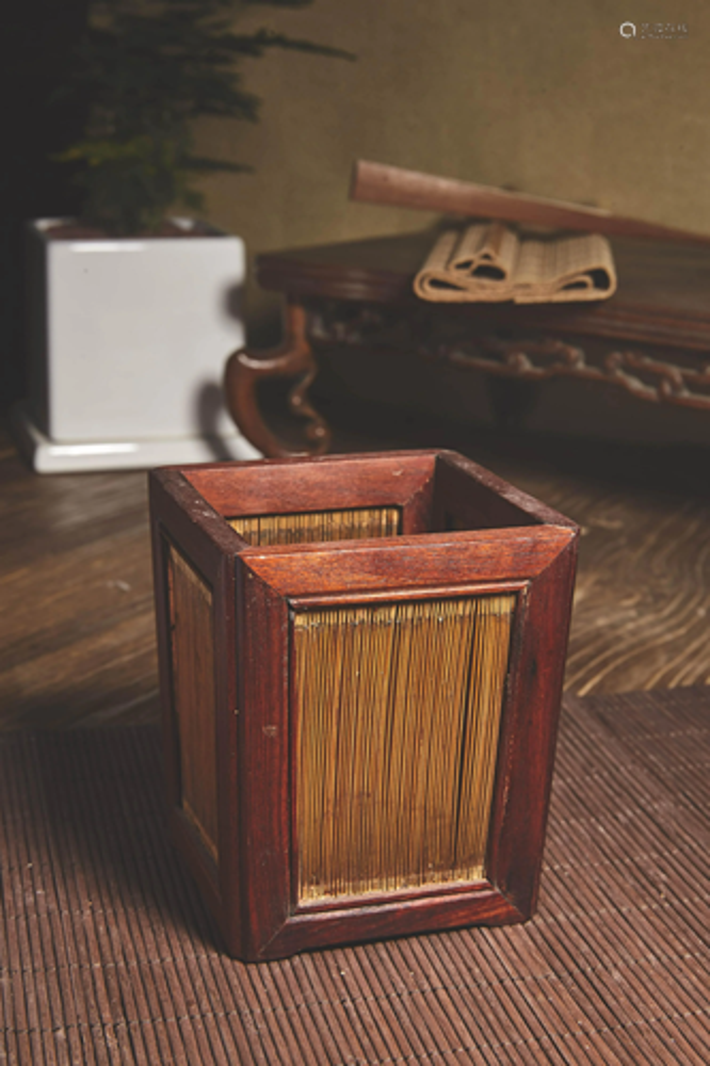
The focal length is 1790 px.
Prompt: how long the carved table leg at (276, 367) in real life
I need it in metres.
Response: 0.089 metres

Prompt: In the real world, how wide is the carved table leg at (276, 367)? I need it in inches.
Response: 1.9 inches

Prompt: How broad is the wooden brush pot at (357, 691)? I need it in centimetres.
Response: 13.5 centimetres

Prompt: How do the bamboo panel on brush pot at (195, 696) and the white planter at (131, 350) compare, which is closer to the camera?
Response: The bamboo panel on brush pot

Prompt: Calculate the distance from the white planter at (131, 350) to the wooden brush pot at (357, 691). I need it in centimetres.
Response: 52.7 centimetres

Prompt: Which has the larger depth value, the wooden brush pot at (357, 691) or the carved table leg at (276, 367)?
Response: The carved table leg

